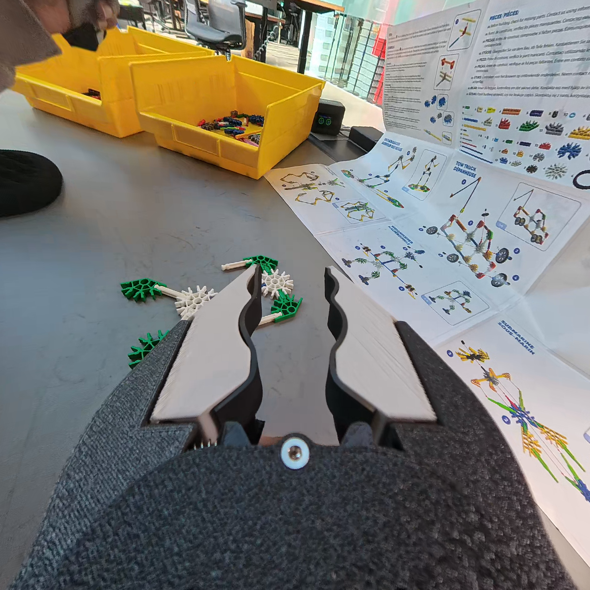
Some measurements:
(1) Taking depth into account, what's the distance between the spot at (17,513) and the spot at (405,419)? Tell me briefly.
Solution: I get 19.7 centimeters.
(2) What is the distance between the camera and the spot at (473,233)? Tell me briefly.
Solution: Its depth is about 33.2 centimeters.
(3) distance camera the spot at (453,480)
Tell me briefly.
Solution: 5.1 centimeters.
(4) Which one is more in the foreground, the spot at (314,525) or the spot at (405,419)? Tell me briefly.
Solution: That's the spot at (314,525).
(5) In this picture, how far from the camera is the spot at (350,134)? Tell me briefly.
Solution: Estimated at 60.1 centimeters.
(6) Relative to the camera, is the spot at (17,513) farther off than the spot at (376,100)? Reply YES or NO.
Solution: NO
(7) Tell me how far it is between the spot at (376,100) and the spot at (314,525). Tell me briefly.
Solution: roughly 550.1 centimeters
